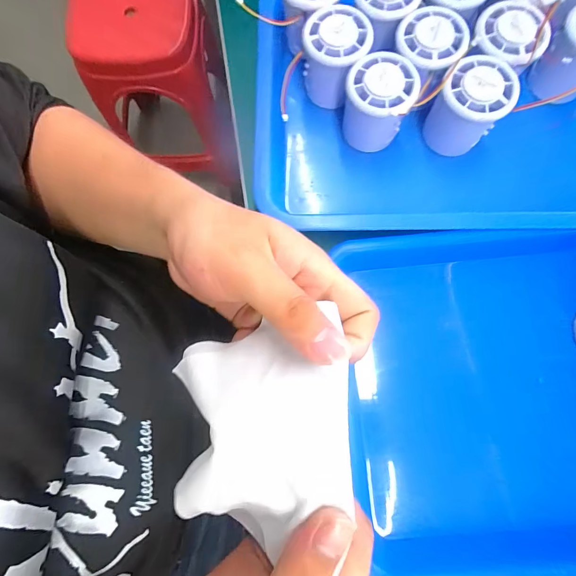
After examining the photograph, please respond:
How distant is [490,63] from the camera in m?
0.25

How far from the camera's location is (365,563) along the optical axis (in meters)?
0.14

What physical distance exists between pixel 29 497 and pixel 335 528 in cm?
18.9

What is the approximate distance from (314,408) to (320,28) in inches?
11.50

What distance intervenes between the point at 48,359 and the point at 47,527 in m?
0.11

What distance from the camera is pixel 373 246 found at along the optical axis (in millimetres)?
263

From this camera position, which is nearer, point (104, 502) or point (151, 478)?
point (104, 502)

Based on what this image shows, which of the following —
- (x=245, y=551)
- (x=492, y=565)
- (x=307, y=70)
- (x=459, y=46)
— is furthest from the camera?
(x=307, y=70)

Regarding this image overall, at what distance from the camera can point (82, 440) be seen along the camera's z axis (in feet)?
0.76

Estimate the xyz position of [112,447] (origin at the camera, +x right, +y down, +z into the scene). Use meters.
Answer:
(-0.134, 0.122, 0.245)

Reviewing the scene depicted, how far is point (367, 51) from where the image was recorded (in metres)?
0.26

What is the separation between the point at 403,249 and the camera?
0.27 meters

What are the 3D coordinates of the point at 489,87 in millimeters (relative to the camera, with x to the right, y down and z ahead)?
(152, -152, 242)

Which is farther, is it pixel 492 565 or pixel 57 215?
pixel 57 215

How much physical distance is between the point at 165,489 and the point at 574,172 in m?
0.48

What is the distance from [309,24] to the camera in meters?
0.26

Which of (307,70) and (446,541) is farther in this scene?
(307,70)

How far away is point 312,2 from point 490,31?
145 millimetres

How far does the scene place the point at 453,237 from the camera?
25.9cm

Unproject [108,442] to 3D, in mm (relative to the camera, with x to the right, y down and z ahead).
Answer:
(-136, 117, 244)

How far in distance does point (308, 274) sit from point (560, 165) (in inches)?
12.29

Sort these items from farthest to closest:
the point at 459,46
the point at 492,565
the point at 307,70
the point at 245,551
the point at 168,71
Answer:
the point at 168,71 > the point at 307,70 > the point at 459,46 > the point at 492,565 > the point at 245,551

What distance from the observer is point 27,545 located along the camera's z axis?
7.57 inches
